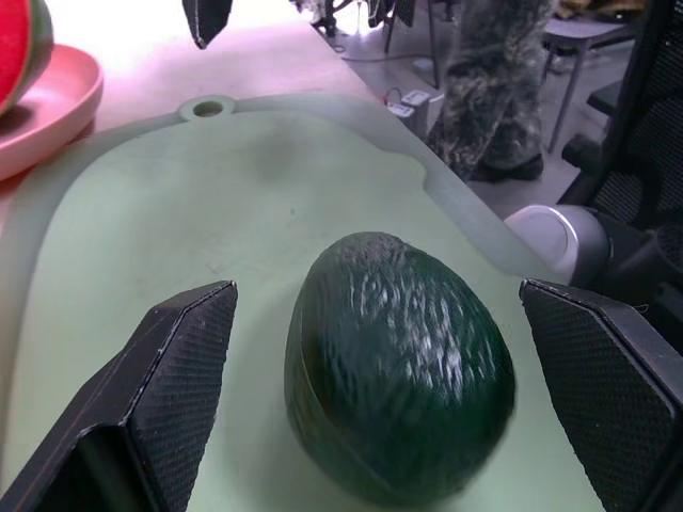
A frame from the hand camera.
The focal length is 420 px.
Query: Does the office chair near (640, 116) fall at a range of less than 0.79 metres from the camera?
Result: yes
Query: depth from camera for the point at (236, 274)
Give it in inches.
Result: 6.7 inches
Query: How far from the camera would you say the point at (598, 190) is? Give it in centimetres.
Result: 53.8 centimetres
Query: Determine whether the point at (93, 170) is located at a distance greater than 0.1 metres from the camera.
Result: yes
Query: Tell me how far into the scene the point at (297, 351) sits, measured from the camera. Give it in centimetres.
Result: 9.8 centimetres
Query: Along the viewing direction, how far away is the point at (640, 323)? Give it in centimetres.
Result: 7.2 centimetres
